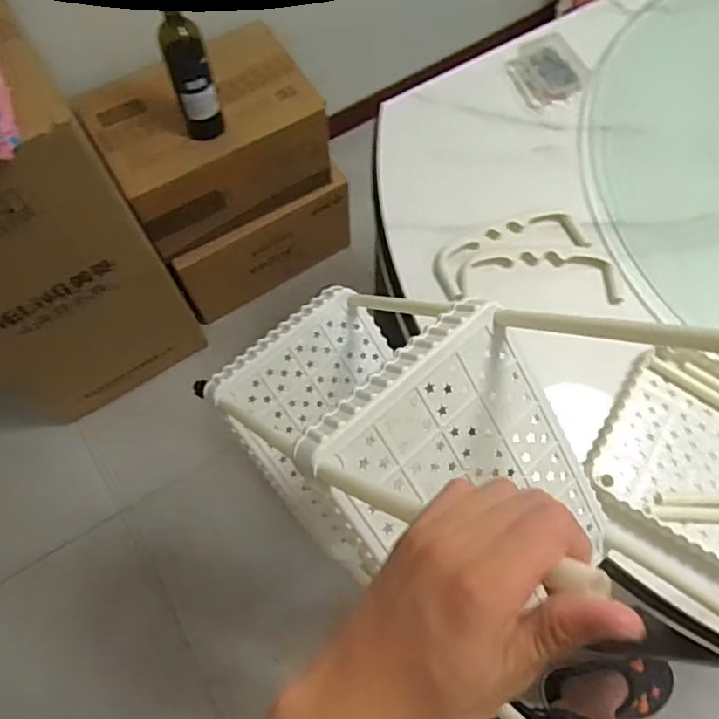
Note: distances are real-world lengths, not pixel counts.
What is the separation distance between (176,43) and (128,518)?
930 mm

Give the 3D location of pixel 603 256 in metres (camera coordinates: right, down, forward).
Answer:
(0.296, -0.124, 0.759)

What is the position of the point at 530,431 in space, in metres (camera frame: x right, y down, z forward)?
(0.135, 0.057, 0.496)

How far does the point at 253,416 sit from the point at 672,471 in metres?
0.448

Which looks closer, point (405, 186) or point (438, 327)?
point (438, 327)

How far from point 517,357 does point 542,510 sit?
0.813 feet

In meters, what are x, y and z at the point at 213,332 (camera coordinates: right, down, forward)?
(-0.366, -0.067, 1.567)

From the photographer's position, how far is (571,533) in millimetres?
244

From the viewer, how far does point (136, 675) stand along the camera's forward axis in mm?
1291

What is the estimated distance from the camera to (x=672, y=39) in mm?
910

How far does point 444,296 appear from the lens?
0.755 meters

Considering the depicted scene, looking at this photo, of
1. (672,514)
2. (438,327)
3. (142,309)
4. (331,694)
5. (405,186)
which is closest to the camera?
(331,694)

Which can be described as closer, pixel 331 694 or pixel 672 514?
pixel 331 694

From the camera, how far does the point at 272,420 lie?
25.53 inches

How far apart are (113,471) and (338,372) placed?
1.067 m

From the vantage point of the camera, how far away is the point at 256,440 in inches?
25.25

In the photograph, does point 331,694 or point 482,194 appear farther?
point 482,194

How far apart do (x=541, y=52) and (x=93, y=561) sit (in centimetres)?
125.3

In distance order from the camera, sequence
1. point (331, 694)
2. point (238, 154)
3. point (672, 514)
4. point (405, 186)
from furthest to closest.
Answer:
point (238, 154), point (405, 186), point (672, 514), point (331, 694)

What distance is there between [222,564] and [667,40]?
49.23 inches

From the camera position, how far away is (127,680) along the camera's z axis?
50.72 inches

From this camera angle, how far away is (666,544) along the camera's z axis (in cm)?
64.3

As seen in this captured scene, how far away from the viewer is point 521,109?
0.868m
